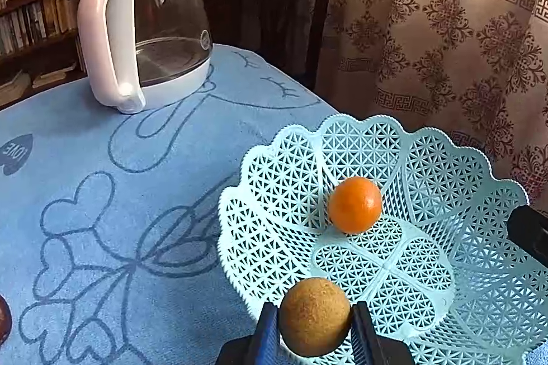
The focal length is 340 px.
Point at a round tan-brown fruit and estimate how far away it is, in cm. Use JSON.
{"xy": [313, 315], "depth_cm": 11.0}
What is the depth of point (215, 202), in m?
0.256
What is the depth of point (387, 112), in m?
0.906
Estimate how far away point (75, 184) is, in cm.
24.9
